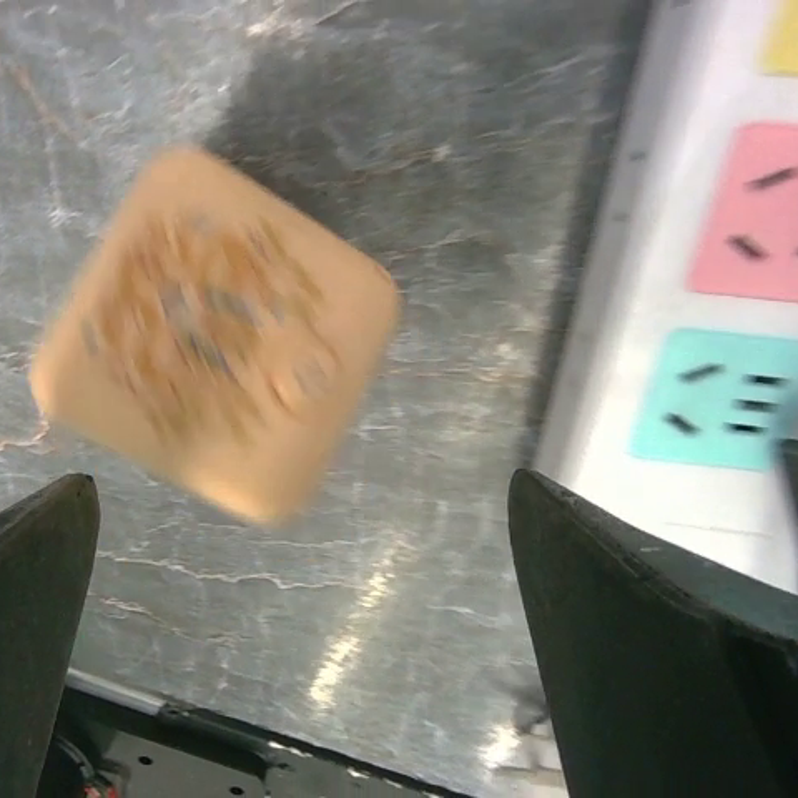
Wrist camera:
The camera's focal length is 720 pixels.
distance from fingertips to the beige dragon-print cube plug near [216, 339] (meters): 0.038
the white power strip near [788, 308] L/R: right
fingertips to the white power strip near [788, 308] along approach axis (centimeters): 2.7
